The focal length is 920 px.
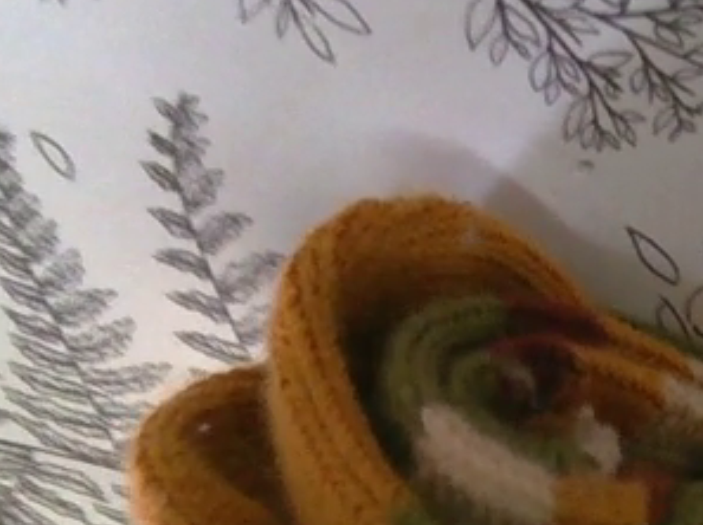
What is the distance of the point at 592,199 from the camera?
86mm

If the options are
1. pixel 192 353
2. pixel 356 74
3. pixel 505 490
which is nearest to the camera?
pixel 505 490

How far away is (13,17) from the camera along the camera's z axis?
88 mm

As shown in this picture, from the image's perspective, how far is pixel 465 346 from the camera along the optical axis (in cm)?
7.5

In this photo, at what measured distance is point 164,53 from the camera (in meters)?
0.087

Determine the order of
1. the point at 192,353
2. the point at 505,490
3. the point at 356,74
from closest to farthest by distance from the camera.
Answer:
the point at 505,490 < the point at 356,74 < the point at 192,353

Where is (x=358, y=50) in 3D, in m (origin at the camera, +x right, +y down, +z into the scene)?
(0.001, -0.019, 0.083)

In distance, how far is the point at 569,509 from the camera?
6.4cm

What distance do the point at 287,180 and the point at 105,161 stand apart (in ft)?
0.060

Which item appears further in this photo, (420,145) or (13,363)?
(13,363)

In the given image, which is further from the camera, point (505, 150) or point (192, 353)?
point (192, 353)

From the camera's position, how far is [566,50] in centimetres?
7.9

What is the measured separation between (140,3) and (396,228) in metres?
0.030

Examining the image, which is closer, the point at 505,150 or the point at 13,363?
the point at 505,150

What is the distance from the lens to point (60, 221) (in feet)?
0.326

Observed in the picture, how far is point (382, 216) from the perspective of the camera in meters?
0.083

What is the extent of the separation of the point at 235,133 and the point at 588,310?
0.124 ft

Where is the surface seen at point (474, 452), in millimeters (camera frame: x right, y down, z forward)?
(9, 14, 65)

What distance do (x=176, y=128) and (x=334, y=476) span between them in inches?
1.62

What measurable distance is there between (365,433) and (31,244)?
51mm

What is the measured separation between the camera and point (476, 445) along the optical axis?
65 millimetres

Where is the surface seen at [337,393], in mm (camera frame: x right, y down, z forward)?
(-1, 10, 68)

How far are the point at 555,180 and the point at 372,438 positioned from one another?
3.3 cm
